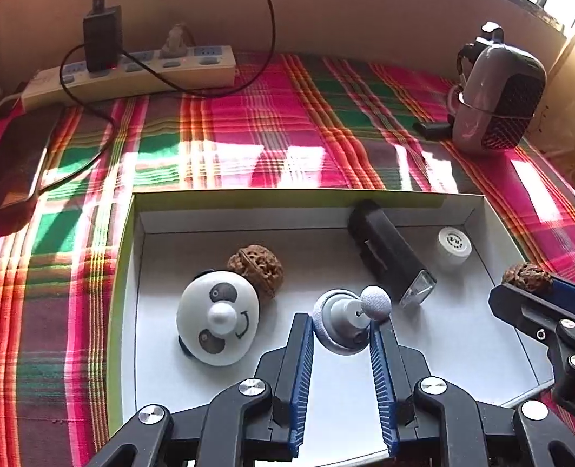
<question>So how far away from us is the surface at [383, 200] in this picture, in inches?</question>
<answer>8.1</answer>
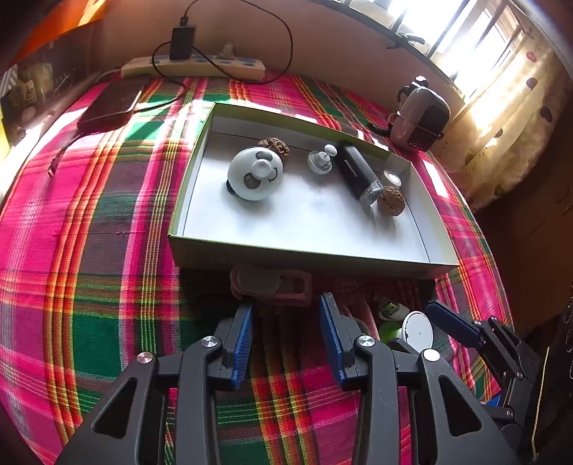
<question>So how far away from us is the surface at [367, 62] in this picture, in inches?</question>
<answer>14.7</answer>
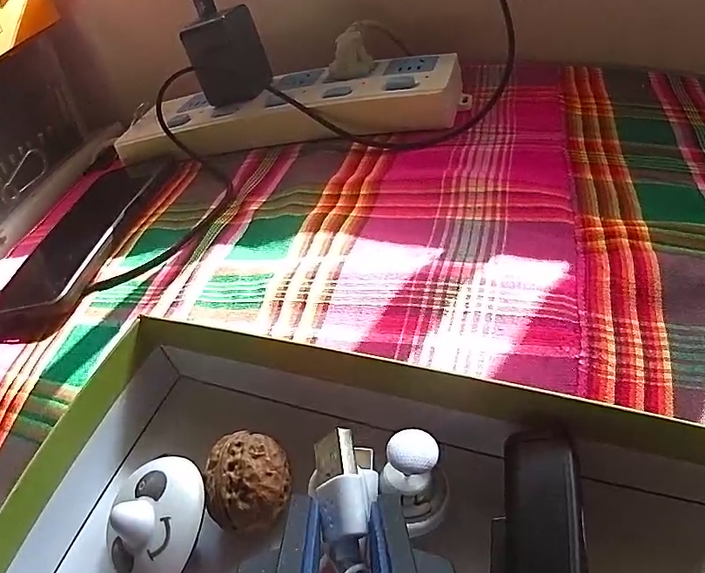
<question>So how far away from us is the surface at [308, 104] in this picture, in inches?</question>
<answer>12.8</answer>
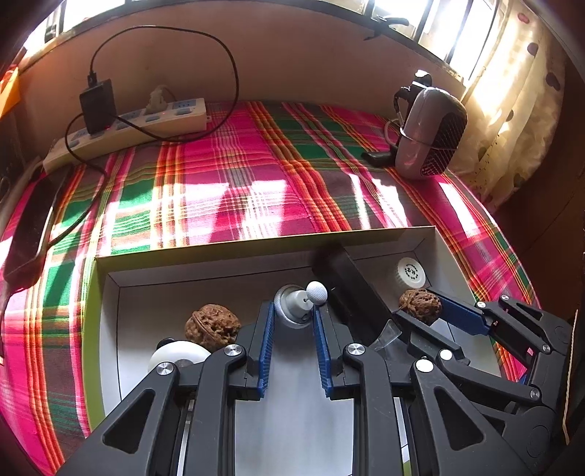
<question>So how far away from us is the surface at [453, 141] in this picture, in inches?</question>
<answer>8.6</answer>
